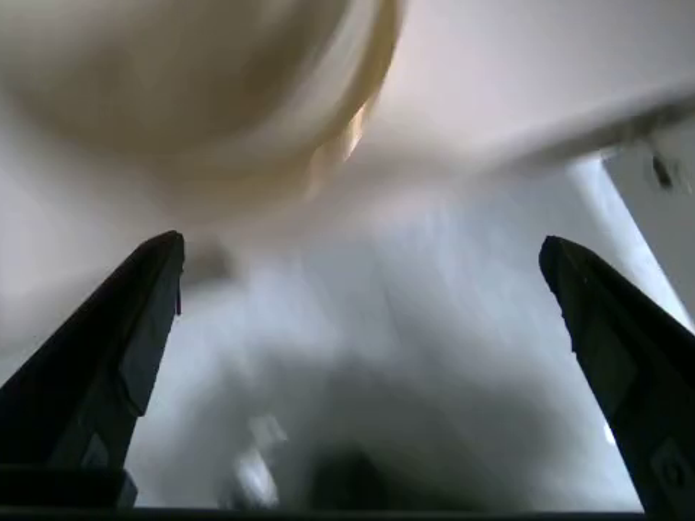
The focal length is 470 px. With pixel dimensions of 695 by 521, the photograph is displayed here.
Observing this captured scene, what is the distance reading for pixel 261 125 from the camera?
0.712 ft

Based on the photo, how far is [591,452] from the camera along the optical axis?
61.1cm

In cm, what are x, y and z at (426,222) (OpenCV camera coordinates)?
(10.0, -4.9, 60.9)

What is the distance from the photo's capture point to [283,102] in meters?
0.213

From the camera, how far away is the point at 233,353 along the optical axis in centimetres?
68.6

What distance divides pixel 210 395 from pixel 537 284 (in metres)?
0.491

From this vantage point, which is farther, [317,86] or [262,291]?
[262,291]

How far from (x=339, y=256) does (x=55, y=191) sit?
1.416 feet

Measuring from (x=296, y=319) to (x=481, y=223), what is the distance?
0.918 ft

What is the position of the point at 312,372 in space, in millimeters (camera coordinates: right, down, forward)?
(-52, 160, 668)

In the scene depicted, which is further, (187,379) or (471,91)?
(187,379)

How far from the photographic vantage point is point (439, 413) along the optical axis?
2.109ft

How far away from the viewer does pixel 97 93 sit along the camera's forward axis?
0.742 ft

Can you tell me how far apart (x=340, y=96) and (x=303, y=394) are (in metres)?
0.540

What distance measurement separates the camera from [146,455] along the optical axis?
0.747 metres

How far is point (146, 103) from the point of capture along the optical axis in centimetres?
22.4

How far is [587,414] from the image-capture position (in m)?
0.606

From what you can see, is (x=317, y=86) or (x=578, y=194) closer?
(x=317, y=86)

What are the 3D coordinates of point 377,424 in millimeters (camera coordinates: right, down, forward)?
(40, 230, 659)

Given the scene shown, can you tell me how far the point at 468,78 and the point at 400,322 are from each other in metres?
0.470

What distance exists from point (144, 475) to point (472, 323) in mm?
581
